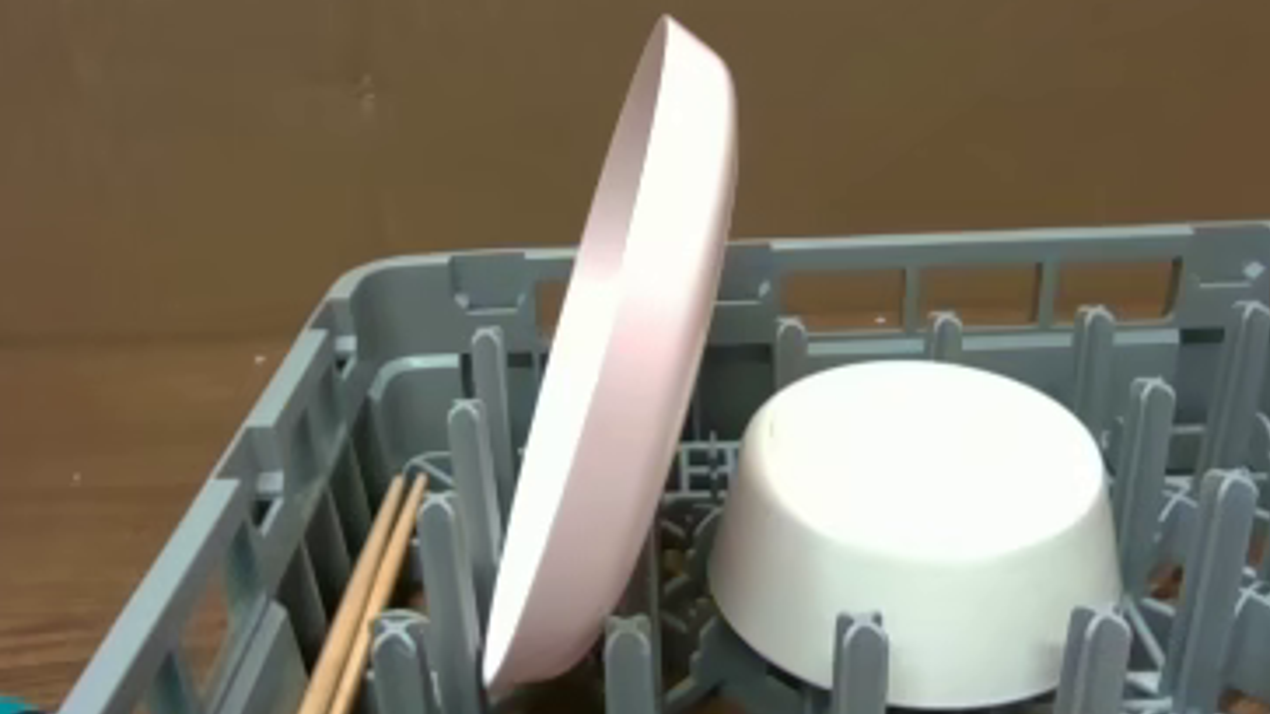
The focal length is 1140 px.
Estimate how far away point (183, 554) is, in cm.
27.3
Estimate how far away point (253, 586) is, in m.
0.311
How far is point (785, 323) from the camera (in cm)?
43.1
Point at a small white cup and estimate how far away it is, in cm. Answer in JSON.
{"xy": [918, 505], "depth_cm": 28.7}
